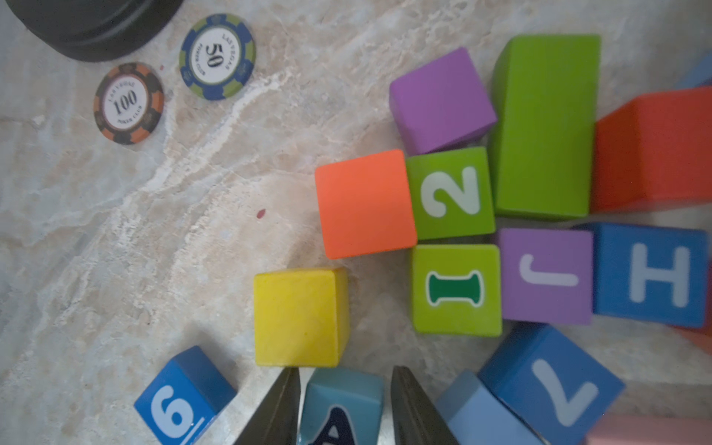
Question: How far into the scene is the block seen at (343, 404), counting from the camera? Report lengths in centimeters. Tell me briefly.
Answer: 8.3 cm from the camera.

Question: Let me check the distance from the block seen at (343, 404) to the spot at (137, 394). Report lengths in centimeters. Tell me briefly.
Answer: Best guess: 12.0 cm.

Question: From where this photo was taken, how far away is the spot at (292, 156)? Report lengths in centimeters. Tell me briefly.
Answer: 12.2 cm or so.

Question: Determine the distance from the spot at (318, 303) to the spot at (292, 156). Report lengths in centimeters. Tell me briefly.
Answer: Looks like 7.0 cm.

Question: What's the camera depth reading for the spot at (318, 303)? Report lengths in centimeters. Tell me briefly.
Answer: I'd estimate 8.6 cm.

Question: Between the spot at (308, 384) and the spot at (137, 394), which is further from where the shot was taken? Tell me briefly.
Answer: The farther one is the spot at (137, 394).

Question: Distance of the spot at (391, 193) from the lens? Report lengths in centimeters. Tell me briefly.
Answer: Roughly 8.2 cm.

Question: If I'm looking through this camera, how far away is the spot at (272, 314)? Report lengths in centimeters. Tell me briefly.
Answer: Roughly 8.8 cm from the viewpoint.

